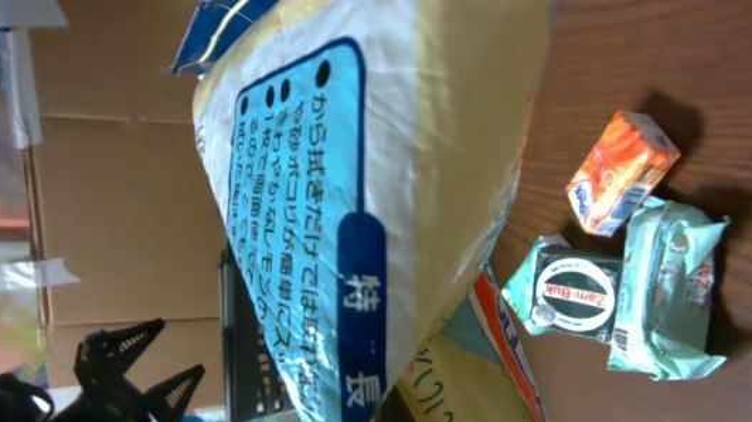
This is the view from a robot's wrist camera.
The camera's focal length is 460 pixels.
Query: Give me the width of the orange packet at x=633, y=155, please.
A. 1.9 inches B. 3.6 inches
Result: A.
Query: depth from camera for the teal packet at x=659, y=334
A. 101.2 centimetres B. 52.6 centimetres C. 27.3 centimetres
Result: C.
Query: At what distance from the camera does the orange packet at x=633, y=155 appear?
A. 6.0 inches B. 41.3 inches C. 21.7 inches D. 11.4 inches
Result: D.
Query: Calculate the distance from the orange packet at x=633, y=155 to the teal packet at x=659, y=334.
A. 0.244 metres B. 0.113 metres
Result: B.
